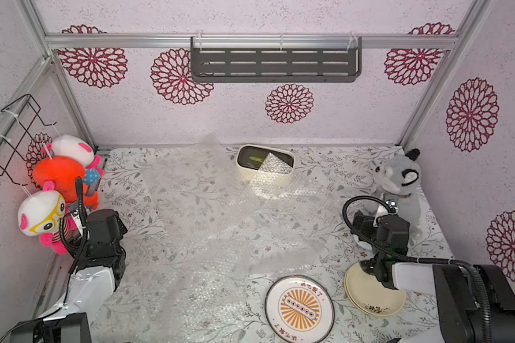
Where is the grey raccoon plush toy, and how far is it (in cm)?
(397, 180), 89.5 cm
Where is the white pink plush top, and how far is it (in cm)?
(67, 145), 95.9 cm
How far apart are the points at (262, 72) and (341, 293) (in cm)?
65.8
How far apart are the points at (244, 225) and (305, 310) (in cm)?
30.1
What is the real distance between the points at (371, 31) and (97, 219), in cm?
89.2
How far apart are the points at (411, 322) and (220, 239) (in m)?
0.55
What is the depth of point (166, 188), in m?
1.12
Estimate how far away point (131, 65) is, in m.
1.02
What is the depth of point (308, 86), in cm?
109.6
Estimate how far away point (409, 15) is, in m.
0.91
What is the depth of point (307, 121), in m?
1.21
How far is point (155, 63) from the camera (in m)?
1.02
